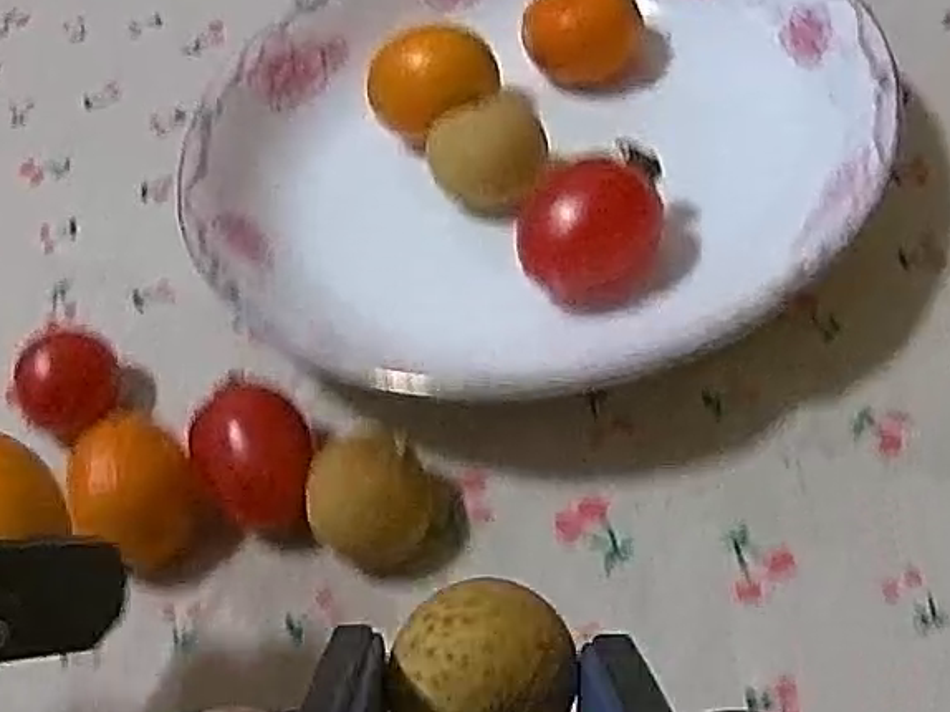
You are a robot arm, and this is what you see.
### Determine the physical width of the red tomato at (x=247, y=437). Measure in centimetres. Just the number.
3.0

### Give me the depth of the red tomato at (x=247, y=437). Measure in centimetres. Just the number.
27.6

